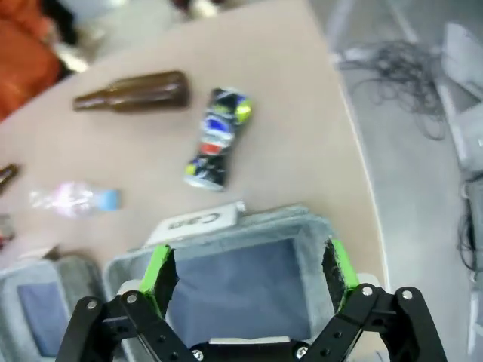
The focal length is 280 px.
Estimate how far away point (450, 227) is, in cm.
111.9
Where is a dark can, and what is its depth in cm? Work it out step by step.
Location: (219, 139)
Edges: (202, 187), (236, 90)
Size in the image = sqrt((236 - 202)^2 + (187 - 90)^2) = 103 px
Actual size ≈ 13.1 cm
Distance from the camera = focal length * actual size / size in the image = 280 * 13.1 / 103 = 35.6 cm
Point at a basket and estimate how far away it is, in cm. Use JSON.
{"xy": [316, 248], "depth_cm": 33.7}
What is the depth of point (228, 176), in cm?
38.0
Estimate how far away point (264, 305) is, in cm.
36.2
